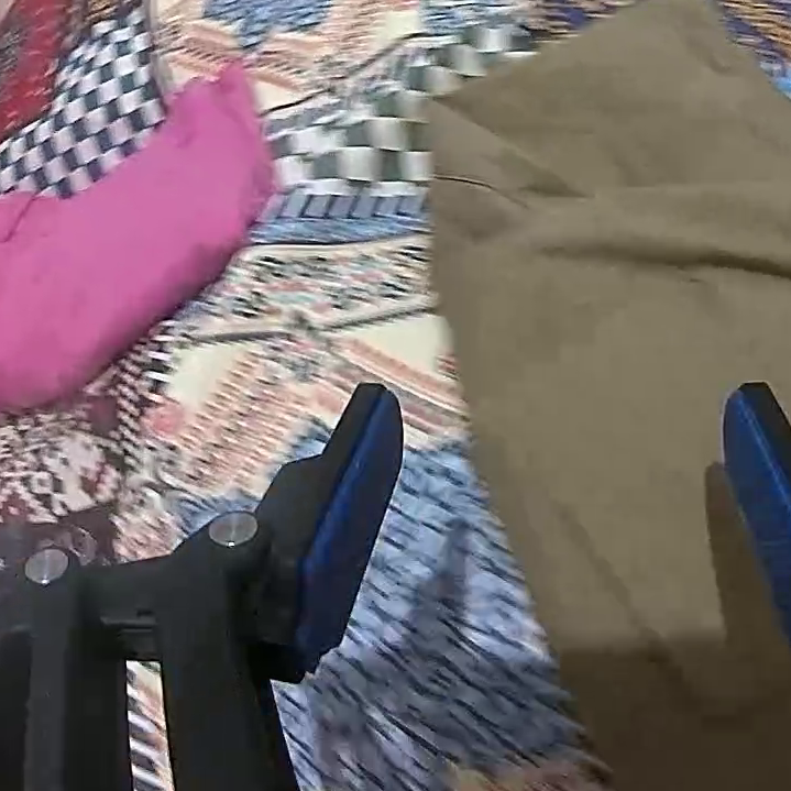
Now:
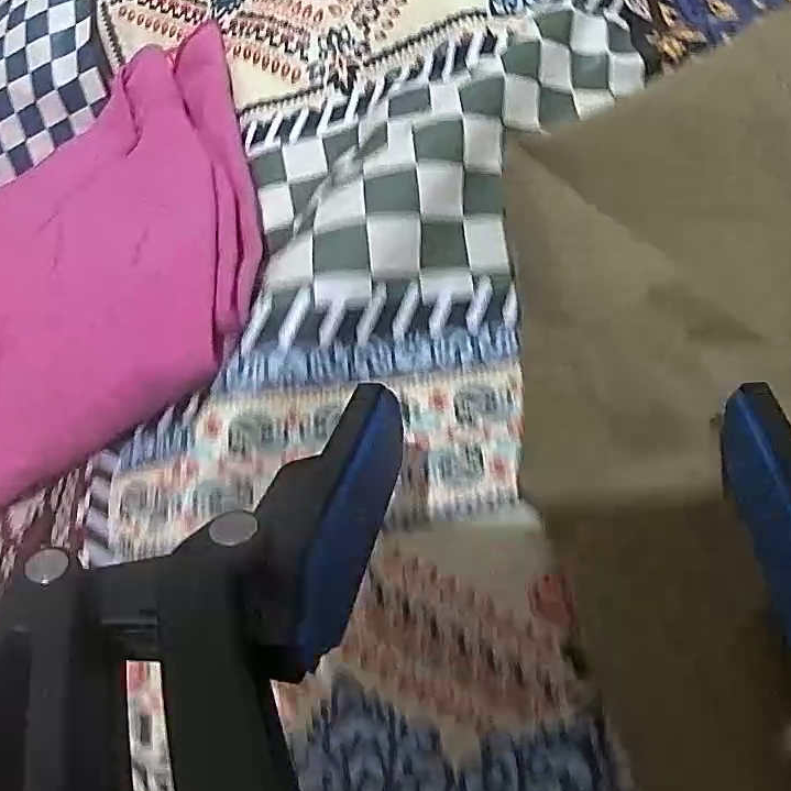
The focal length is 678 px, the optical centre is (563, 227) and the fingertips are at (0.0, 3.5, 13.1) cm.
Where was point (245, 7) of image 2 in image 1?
[263, 47]
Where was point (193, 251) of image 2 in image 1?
[233, 204]
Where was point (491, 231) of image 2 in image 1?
[422, 158]
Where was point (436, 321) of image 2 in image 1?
[383, 207]
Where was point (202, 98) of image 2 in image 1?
[237, 107]
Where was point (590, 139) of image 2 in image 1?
[475, 91]
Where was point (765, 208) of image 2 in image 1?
[590, 120]
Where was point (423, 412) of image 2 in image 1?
[373, 258]
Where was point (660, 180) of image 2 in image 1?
[519, 109]
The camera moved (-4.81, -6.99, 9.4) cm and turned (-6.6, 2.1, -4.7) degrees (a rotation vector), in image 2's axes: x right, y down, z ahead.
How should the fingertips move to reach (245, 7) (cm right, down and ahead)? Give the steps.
Same point in image 1: (263, 47)
Lens distortion: large, but it has little effect on this depth
With the camera's turn undone = (263, 47) rotated by (6.6, -2.1, 4.7) degrees = (240, -70)
Parallax in y = -70 - 7 = -77 px
Pixels from centre = -70 - 227 = -297 px
Depth = (focal length × move down - pixels from centre × move ahead) / parallax = (678 × (-6.99) - (-297) × 9.4) / (-77) = (-4739.22 - (-2791.8)) / (-77) = -1947.42 / (-77) = 25.3 cm
Right of the camera ≈ -13.4 cm
Down from the camera ≈ -9.3 cm
From the fingertips = (right, down, depth) - fingertips = (-13.4, -9.3, 25.3) - (0.0, 3.5, 13.1) = (-13.4, -12.8, 12.2) cm
Between the fingers? no
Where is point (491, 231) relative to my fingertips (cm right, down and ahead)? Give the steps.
Same point in image 1: (422, 158)
Lens distortion: small
With the camera's turn undone = (422, 158) rotated by (6.6, -2.1, 4.7) degrees = (402, 64)
Parallax in y = 64 - 231 = -167 px
Pixels from centre = 64 - 227 = -163 px
Depth = (focal length × move down - pixels from centre × move ahead) / parallax = (678 × (-6.99) - (-163) × 9.4) / (-167) = (-4739.22 - (-1532.2)) / (-167) = -3207.02 / (-167) = 19.2 cm
Right of the camera = (x - centre x) × depth / focal length = (491 - 563) × 19.2 / 678 = -2.0 cm
Down from the camera = (y - centre y) × depth / focal length = (231 - 227) × 19.2 / 678 = 0.1 cm
From the fingertips = (right, down, depth) - fingertips = (-2.0, 0.1, 19.2) - (0.0, 3.5, 13.1) = (-2.0, -3.4, 6.1) cm
Between the fingers? no
